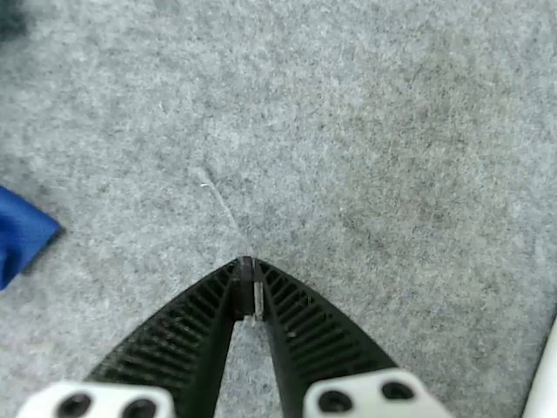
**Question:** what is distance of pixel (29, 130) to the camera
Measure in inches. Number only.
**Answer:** 5.6

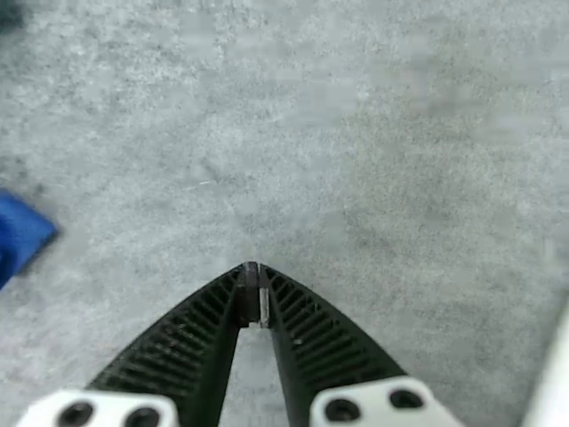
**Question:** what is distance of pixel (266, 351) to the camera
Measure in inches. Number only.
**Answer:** 5.8

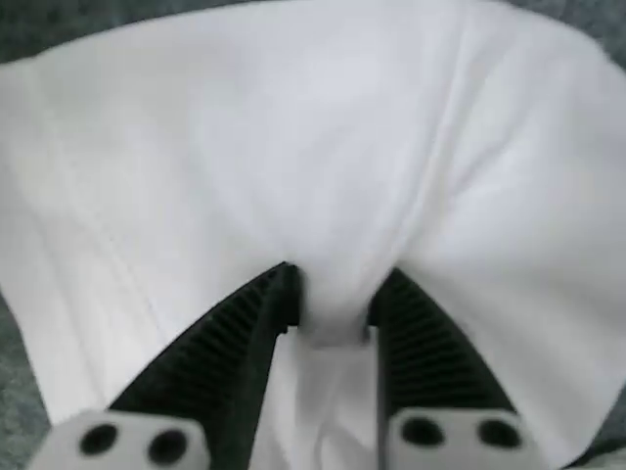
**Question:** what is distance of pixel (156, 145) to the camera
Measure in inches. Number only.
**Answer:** 4.6

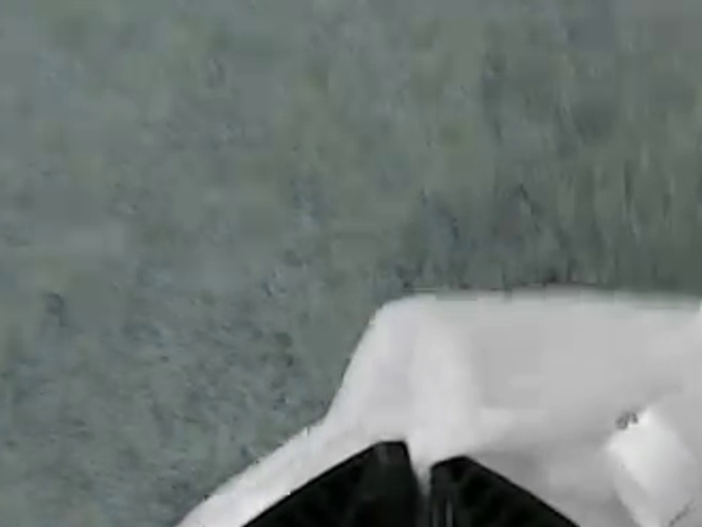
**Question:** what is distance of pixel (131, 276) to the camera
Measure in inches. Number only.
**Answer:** 10.6

